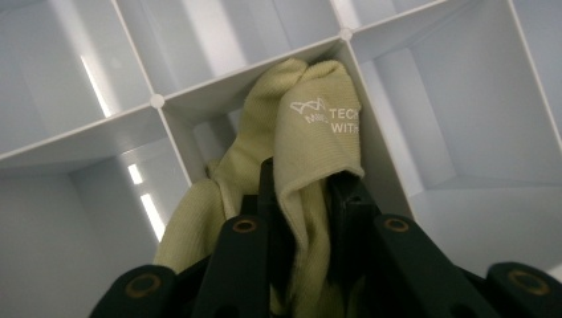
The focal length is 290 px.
**Question:** Tell me which of the spot at (379, 68) and the spot at (147, 66) is more distant from the lens. Format: JSON
**Answer:** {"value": "spot at (379, 68)"}

**Question:** If you measured straight from the pale yellow-green cloth at pixel (312, 133) to the spot at (487, 155) with a ruler, what would you get in cm? Format: JSON
**Answer:** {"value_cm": 9.9}

**Question:** What's the z-distance of the pale yellow-green cloth at pixel (312, 133) from the camera in cm? Format: JSON
**Answer:** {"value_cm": 7.3}

**Question:** Please compare the white divided tray at pixel (100, 133) and the spot at (80, 184) and say which is nearer to the camera. Format: JSON
**Answer:** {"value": "white divided tray at pixel (100, 133)"}

**Question:** Depth reading at the spot at (487, 155) in cm? Format: JSON
**Answer:** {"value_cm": 12.6}

**Question:** Checking: how far is the spot at (312, 278) from my camera right now in cm? Format: JSON
**Answer:** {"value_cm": 7.3}

**Question:** How far away does the spot at (98, 285) sit from the point where this was shot in cm? Format: JSON
**Answer:** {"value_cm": 12.0}

